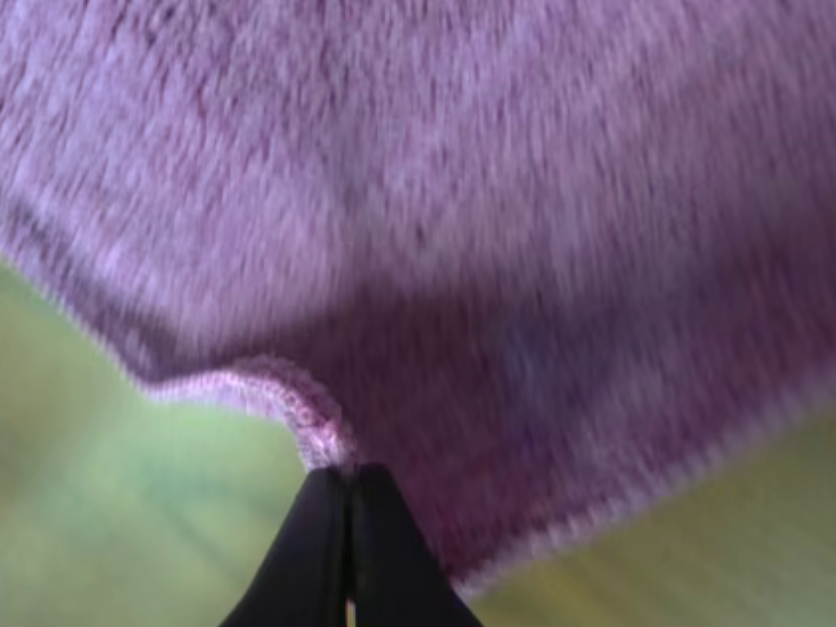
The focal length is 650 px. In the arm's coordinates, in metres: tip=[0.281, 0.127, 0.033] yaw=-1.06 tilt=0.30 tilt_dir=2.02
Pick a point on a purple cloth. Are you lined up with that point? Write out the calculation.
Purple cloth: at (493, 195)
Where the gripper would land: (394, 379)
Gap right in the picture ≈ 0.015 m
Gap up in the picture ≈ 0.039 m
Picture right, in the arm's axes = (cos(yaw), sin(yaw)) = (cos(-1.06), sin(-1.06)) = (0.489, -0.872)
Picture up, in the arm's axes = (-sin(yaw), cos(yaw)) = (0.872, 0.489)
Move = gap right · picture right + gap up · picture up = 0.015 · (0.489, -0.872) + 0.039 · (0.872, 0.489) = (0.041, 0.006) m
Goal = tip + move = (0.281, 0.127) + (0.041, 0.006) = (0.322, 0.133) m
Distance to move = √(0.041² + 0.006²) = 0.041 m
Lined up (within 0.02 m)? 0.041 ≥ 0.02, so no
